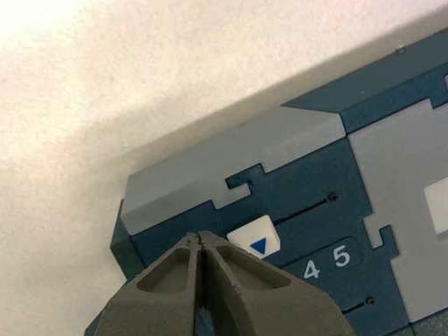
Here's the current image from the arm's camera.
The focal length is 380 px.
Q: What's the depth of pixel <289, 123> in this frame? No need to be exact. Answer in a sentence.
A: Pixel <289, 123> appears at a camera distance of 0.18 meters.
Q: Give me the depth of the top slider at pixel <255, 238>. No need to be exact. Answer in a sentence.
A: The range from the camera to the top slider at pixel <255, 238> is 0.15 meters.
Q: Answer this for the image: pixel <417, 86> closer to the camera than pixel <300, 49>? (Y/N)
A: Y
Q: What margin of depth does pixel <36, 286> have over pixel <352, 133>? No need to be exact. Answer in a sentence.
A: Taking pixel <352, 133> as the reference, pixel <36, 286> is farther away by 0.07 meters.
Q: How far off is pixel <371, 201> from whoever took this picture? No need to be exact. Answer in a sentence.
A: Pixel <371, 201> lies at roughly 0.17 meters from the camera.
